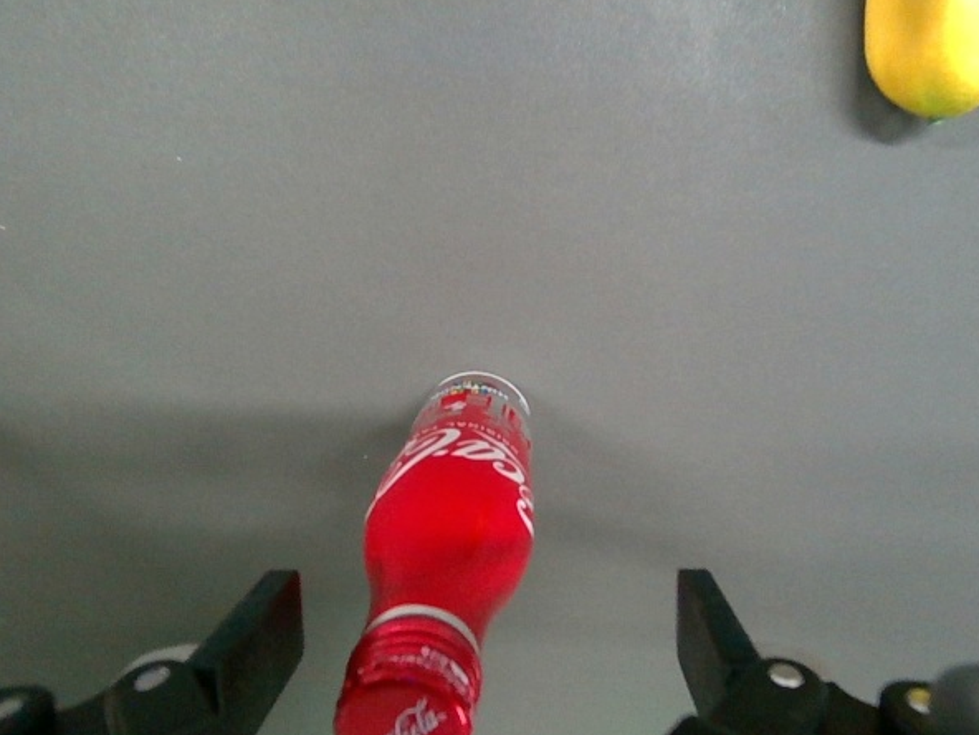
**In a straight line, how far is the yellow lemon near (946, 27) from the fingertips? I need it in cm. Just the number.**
25.2

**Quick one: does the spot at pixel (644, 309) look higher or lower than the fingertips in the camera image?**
higher

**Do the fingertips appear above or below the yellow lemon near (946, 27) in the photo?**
below

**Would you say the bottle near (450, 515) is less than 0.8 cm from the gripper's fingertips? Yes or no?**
no

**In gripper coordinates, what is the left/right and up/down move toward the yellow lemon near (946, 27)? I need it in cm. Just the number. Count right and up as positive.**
16.4, 16.5

